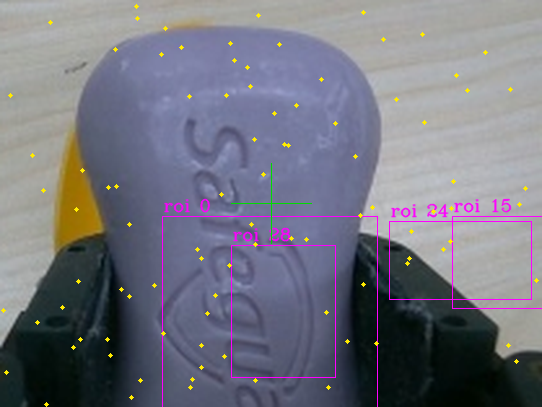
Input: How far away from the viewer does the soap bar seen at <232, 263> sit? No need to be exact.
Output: About 8 cm
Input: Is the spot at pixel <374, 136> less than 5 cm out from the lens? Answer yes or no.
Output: No
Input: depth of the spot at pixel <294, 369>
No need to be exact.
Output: About 8 cm
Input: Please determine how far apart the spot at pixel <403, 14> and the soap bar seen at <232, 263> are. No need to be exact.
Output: About 19 cm
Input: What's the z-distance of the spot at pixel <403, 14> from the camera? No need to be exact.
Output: About 24 cm
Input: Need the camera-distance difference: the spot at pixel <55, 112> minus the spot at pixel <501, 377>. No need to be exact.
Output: About 13 cm
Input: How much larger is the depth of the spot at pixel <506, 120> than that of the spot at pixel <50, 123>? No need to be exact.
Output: About 4 cm
